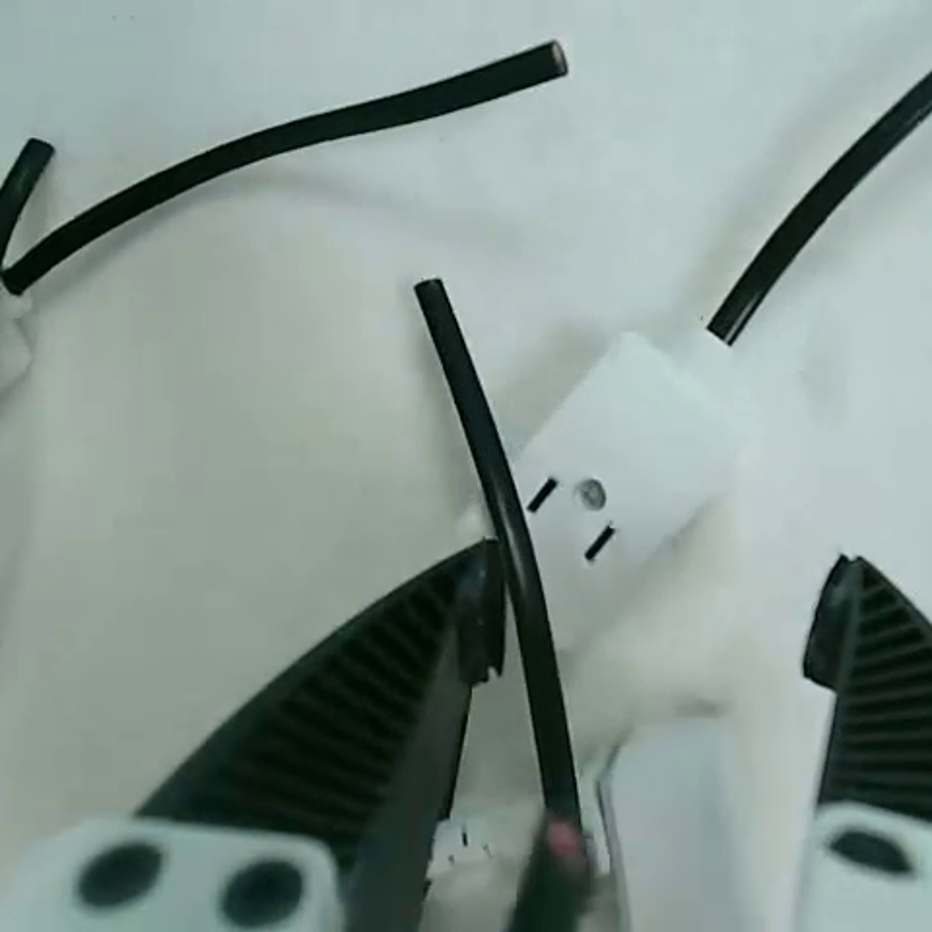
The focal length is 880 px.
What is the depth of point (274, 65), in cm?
18.1
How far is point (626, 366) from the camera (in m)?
0.15
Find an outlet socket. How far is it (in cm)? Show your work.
Pixel: (626, 457)
Opposite edges: (550, 415), (680, 529)
Size in the image = sqrt((680 - 550)^2 + (529 - 415)^2) = 173 px
Real size ≈ 3.1 cm
Depth = focal length * real size / size in the image = 880 * 3.1 / 173 = 15.8 cm
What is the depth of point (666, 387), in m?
0.15
